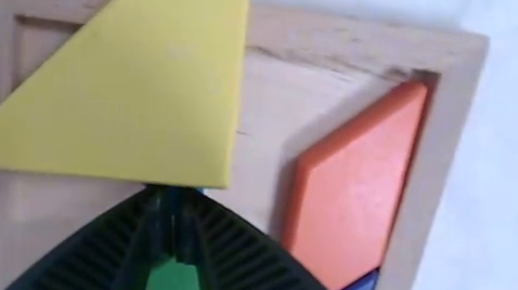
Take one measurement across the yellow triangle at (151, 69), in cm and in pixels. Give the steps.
Actual span ≈ 4.4 cm
Opposite edges: (98, 12), (230, 154)
Span in the image = √((230 − 98)² + (154 − 12)²) = 194 px
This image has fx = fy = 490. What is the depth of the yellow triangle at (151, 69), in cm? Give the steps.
Distance from the camera = focal length × actual span / span in the image = 490 × 4.4 / 194 = 11.1 cm
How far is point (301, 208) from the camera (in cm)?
12.4
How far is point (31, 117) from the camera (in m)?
0.11
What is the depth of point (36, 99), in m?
0.11
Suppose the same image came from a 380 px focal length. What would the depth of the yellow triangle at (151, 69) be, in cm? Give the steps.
Distance from the camera = focal length × actual span / span in the image = 380 × 4.4 / 194 = 8.6 cm
